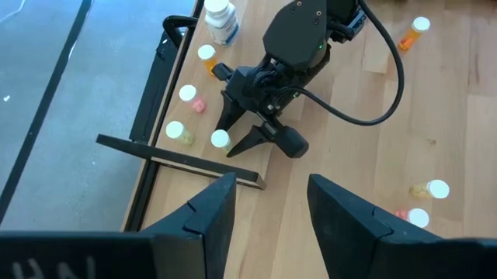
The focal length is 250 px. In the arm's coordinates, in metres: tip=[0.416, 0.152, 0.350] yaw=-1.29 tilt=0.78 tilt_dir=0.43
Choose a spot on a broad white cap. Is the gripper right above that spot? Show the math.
Broad white cap: pixel (189, 90)
Where the gripper would land: (287, 235)
Error right in the picture ≈ -0.136 m
Error up in the picture ≈ 0.204 m
Picture right, in the arm's axes = (cos(yaw), sin(yaw)) = (cos(-1.29), sin(-1.29)) = (0.277, -0.961)
Picture up, in the arm's axes = (-sin(yaw), cos(yaw)) = (0.961, 0.277)
Move = error right * picture right + error up * picture up = -0.136 * (0.277, -0.961) + 0.204 * (0.961, 0.277) = (0.158, 0.187) m
Goal = tip + move = (0.416, 0.152) + (0.158, 0.187) = (0.574, 0.339) m
Distance to move = sqrt(0.158^2 + 0.187^2) = 0.245 m
Lined up (within 0.02 m)? 0.245 >= 0.02, so no
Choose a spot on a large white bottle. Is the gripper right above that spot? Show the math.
Large white bottle: pixel (221, 20)
Where the gripper would land: (287, 235)
Error right in the picture ≈ -0.084 m
Error up in the picture ≈ 0.319 m
Picture right, in the arm's axes = (cos(yaw), sin(yaw)) = (cos(-1.29), sin(-1.29)) = (0.277, -0.961)
Picture up, in the arm's axes = (-sin(yaw), cos(yaw)) = (0.961, 0.277)
Move = error right * picture right + error up * picture up = -0.084 * (0.277, -0.961) + 0.319 * (0.961, 0.277) = (0.283, 0.169) m
Goal = tip + move = (0.416, 0.152) + (0.283, 0.169) = (0.699, 0.321) m
Distance to move = sqrt(0.283^2 + 0.169^2) = 0.330 m
Lined up (within 0.02 m)? 0.330 >= 0.02, so no
